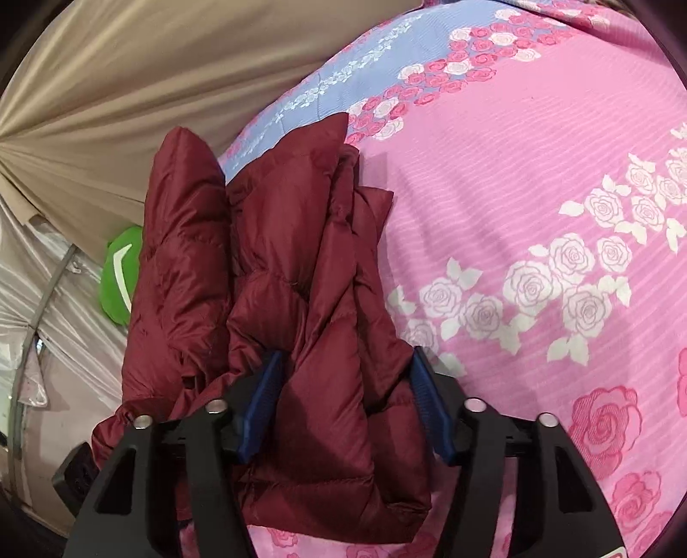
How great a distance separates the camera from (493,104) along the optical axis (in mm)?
157

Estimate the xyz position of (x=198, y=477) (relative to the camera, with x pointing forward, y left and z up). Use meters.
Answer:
(0.045, 0.036, -0.046)

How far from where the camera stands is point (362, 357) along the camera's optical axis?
0.377ft

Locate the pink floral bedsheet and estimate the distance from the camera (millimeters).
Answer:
(536, 171), 117 millimeters

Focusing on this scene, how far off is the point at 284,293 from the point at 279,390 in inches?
1.73

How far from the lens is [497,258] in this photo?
11.8 cm

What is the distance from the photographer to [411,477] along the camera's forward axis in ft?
0.28

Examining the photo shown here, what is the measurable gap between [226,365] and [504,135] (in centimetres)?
23.1

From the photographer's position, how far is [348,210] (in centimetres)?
15.7

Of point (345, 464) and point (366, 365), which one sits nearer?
point (345, 464)

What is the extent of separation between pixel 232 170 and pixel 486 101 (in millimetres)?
508

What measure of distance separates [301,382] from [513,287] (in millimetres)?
104

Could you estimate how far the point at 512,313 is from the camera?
10.2 cm

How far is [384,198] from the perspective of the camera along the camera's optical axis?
0.18m

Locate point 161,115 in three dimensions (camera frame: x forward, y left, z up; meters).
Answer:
(0.437, 0.469, 0.442)

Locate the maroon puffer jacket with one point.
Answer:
(274, 274)

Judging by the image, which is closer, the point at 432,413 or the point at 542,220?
the point at 432,413

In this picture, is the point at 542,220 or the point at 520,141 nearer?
the point at 542,220

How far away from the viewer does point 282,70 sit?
16.89 inches
